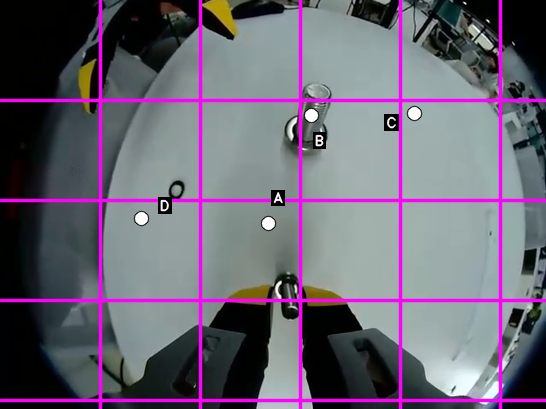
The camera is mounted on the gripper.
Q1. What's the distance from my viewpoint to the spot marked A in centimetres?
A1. In camera coordinates, the spot marked A has a depth of 14.4 centimetres.

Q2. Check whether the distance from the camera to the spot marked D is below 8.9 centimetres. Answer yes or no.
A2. no

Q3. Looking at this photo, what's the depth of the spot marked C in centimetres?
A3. Along the camera's viewing axis, the spot marked C is 16.5 centimetres out.

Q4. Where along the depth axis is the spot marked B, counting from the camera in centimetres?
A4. The range from the camera to the spot marked B is 10.5 centimetres.

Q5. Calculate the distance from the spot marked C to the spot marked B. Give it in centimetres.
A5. The spot marked C and the spot marked B are 18.0 centimetres apart.

